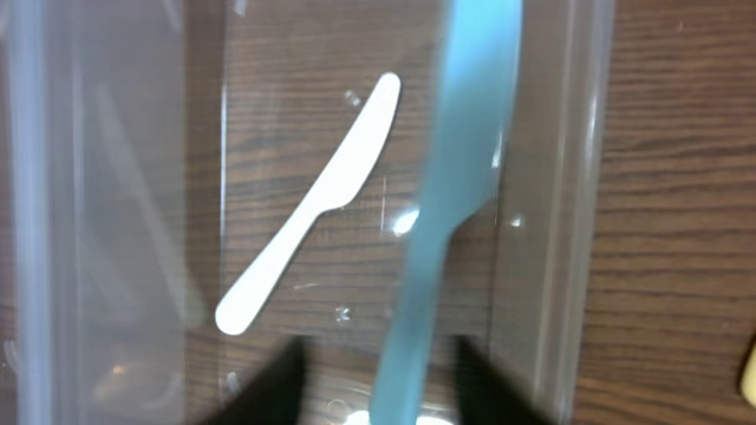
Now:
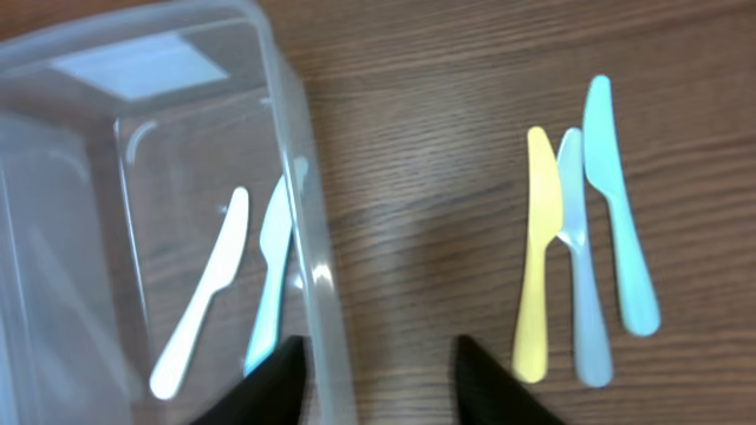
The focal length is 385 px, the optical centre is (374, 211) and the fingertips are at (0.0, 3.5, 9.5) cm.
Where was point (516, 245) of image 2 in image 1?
out of view
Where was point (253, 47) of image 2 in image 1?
out of view
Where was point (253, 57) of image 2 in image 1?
out of view
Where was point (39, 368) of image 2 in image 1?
[83, 260]
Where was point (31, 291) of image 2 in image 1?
[87, 161]
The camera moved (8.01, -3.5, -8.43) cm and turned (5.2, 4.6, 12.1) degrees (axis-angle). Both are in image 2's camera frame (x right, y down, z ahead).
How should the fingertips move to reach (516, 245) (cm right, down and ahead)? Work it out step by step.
Match in image 1: out of view, so can't triangulate
Depth ≈ 26.7 cm
Right of the camera = (x − centre x) × depth ÷ focal length = (516 − 374) × 26.7 ÷ 385 = 9.8 cm
Down from the camera = (y − centre y) × depth ÷ focal length = (245 − 211) × 26.7 ÷ 385 = 2.4 cm
From the fingertips = (right, down, depth) − fingertips = (9.8, 2.4, 26.7) − (0.0, 3.5, 9.5) = (9.8, -1.1, 17.2) cm
Would the fingertips close on that exact spot? no
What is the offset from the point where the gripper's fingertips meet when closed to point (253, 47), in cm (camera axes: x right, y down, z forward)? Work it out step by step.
Match in image 1: out of view, so can't triangulate
Depth ≈ 22.3 cm
Right of the camera = (x − centre x) × depth ÷ focal length = (253 − 374) × 22.3 ÷ 385 = -7.0 cm
Down from the camera = (y − centre y) × depth ÷ focal length = (47 − 211) × 22.3 ÷ 385 = -9.5 cm
From the fingertips = (right, down, depth) − fingertips = (-7.0, -9.5, 22.3) − (0.0, 3.5, 9.5) = (-7.0, -13.0, 12.8) cm
Would the fingertips close on that exact spot? no
